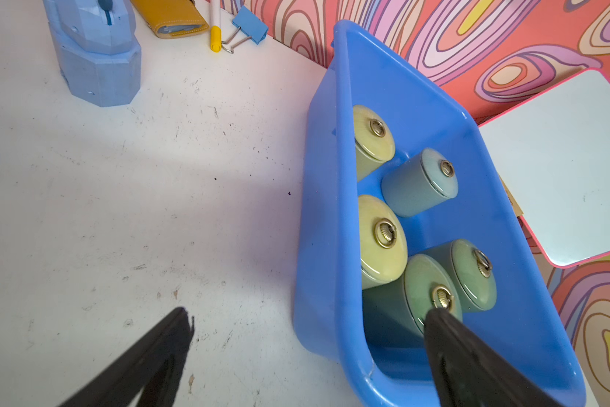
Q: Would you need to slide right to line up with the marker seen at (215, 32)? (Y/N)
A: N
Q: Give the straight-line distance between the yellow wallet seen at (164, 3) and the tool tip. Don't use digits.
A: Thirty-nine centimetres
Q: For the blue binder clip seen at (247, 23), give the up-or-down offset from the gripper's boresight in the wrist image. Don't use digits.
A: Up: twelve centimetres
